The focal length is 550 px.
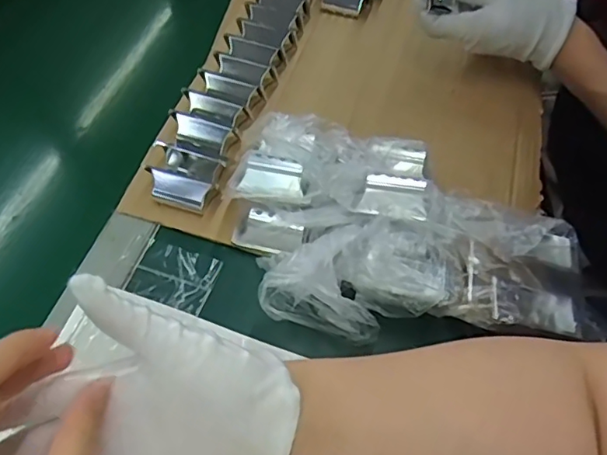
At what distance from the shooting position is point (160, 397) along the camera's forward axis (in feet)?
0.885

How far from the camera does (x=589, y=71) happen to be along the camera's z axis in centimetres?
54.4

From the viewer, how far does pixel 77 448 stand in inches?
9.52

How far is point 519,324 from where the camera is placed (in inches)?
15.86

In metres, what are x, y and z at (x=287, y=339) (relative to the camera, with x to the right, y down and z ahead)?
(-0.012, 0.083, 0.405)

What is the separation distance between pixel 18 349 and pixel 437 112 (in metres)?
0.448

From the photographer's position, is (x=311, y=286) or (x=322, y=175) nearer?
(x=311, y=286)

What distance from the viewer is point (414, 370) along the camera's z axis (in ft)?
1.084

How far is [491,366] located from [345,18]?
18.10 inches

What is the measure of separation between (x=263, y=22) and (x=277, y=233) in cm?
28.5

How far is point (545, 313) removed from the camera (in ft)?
1.380

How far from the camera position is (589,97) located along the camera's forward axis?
1.833ft

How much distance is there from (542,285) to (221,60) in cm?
37.0

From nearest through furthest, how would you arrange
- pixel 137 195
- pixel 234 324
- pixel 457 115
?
pixel 234 324
pixel 137 195
pixel 457 115

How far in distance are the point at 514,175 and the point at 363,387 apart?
302 mm

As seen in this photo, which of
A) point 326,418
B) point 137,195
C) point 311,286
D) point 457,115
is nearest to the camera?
point 326,418

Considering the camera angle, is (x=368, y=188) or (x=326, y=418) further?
(x=368, y=188)

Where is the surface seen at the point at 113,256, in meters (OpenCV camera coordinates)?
(-0.154, 0.024, 0.435)

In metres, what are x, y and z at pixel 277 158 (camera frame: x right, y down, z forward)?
(-0.021, -0.055, 0.439)

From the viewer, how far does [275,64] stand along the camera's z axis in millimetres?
582

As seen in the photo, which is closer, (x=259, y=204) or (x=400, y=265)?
(x=400, y=265)

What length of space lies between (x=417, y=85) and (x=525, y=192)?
16.3 cm

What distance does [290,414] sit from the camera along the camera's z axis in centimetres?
28.0
